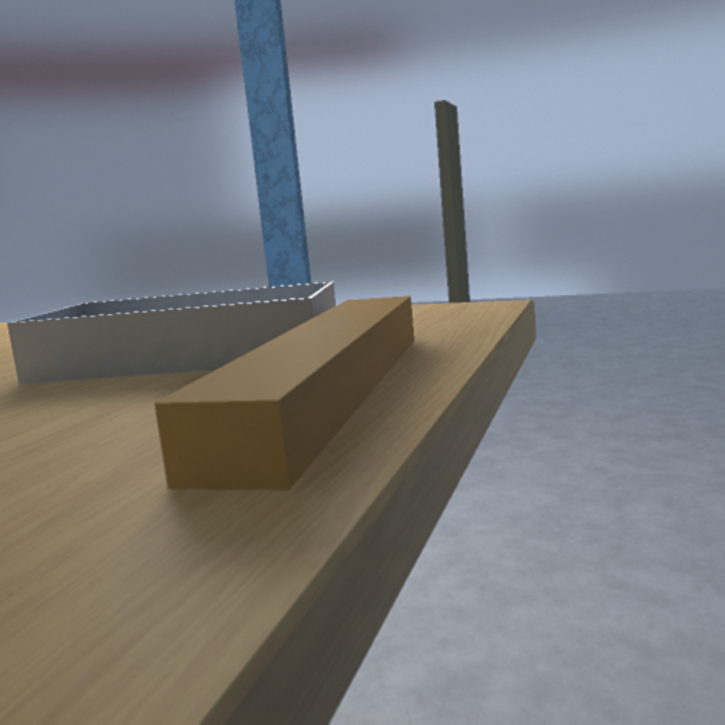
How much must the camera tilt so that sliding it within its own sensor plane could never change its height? 78 degrees
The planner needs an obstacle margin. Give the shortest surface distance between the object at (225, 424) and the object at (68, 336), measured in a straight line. 0.5 cm
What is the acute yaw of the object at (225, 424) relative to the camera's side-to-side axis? 76 degrees
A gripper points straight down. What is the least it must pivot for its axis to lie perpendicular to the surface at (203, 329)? 90 degrees
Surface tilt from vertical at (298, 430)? 0 degrees
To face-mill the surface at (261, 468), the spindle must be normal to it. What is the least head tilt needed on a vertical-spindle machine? 90 degrees
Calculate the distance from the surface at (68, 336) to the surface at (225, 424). 19.5 cm
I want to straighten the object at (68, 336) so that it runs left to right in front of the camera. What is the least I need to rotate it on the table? 6 degrees
